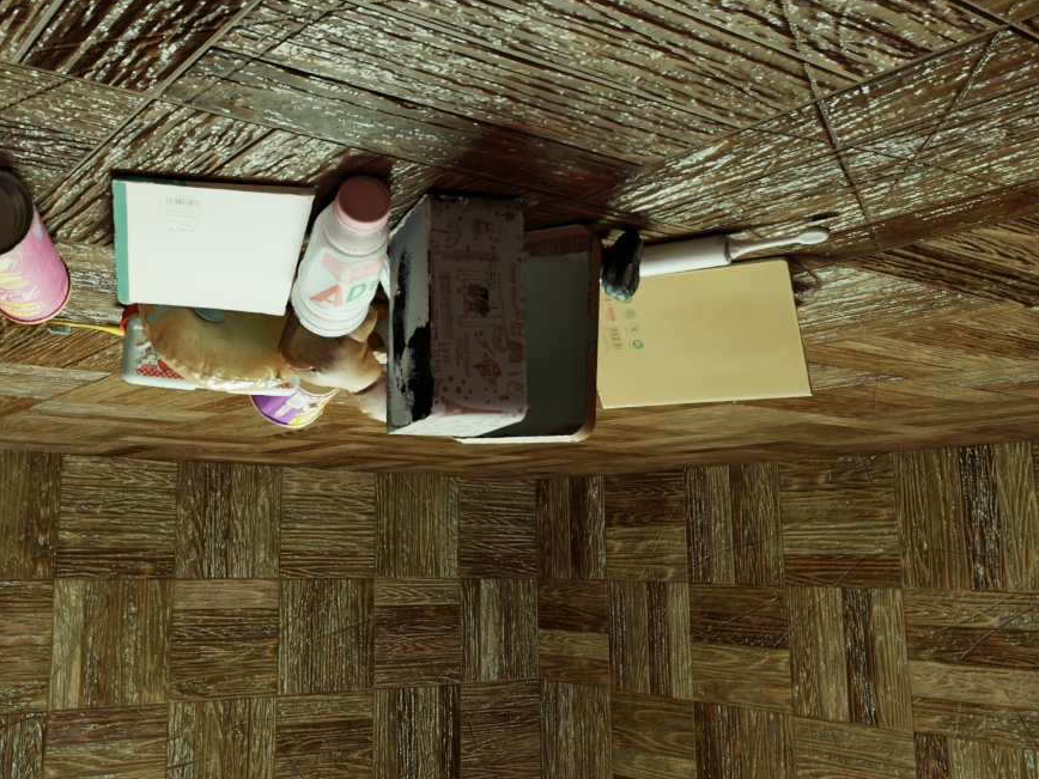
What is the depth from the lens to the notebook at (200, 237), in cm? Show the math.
Edge pixels: (114, 239), (301, 250)
Physical size across the view ≈ 15.3 cm
Size in pixels = sqrt((301 - 114)^2 + (250 - 239)^2) = 187 px
Focal length ≈ 1100 px
Depth = focal length * physical size / size in pixels = 1100 * 15.3 / 187 = 90.0 cm
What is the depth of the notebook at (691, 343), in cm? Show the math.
Edge pixels: (598, 343), (800, 329)
Physical size across the view ≈ 19.7 cm
Size in pixels = sqrt((800 - 598)^2 + (343 - 329)^2) = 202 px
Depth = focal length * physical size / size in pixels = 1100 * 19.7 / 202 = 107.3 cm
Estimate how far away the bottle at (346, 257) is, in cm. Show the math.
Edge pixels: (374, 177), (319, 335)
Physical size across the view ≈ 13.3 cm
Size in pixels = sqrt((374 - 319)^2 + (335 - 177)^2) = 167 px
Depth = focal length * physical size / size in pixels = 1100 * 13.3 / 167 = 87.6 cm
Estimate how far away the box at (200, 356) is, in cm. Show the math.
Edge pixels: (121, 362), (297, 378)
Physical size across the view ≈ 19.6 cm
Size in pixels = sqrt((297 - 121)^2 + (378 - 362)^2) = 177 px
Depth = focal length * physical size / size in pixels = 1100 * 19.6 / 177 = 121.8 cm
